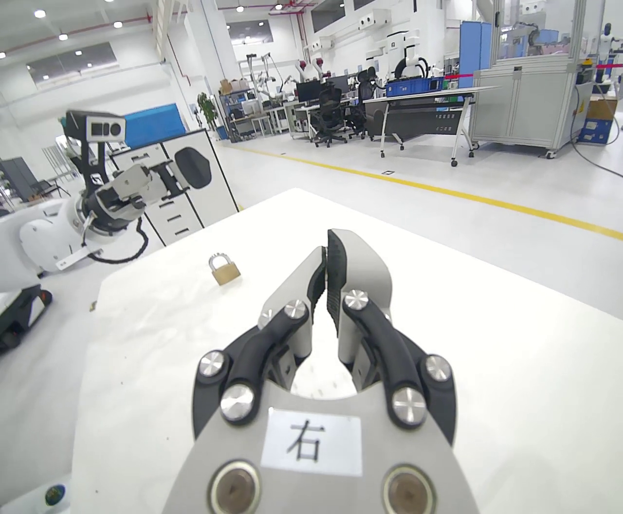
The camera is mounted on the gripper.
distant one of the white table at pixel column 438, row 340, the brass padlock at pixel column 224, row 271 = The brass padlock
the spot at column 177, row 159 distance to camera = 326 millimetres
depth of the spot at column 535, row 284 = 301 millimetres
